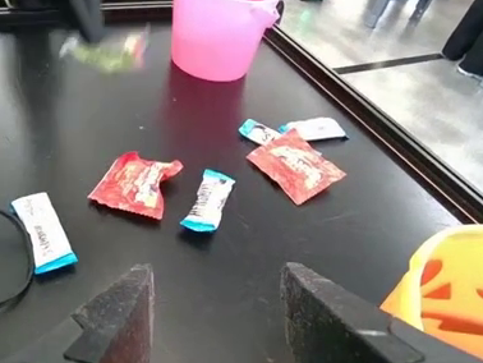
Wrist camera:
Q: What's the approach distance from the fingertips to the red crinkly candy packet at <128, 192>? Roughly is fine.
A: around 28 cm
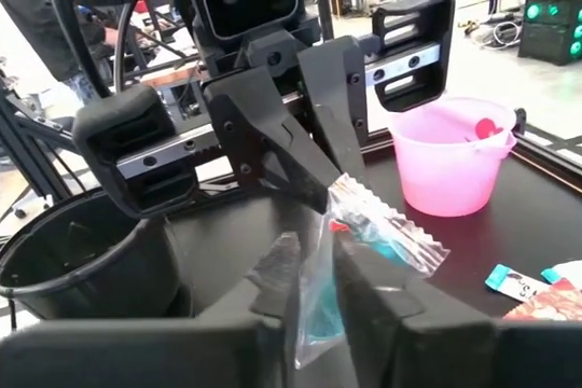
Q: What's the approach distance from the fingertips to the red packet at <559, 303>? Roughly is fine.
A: around 16 cm
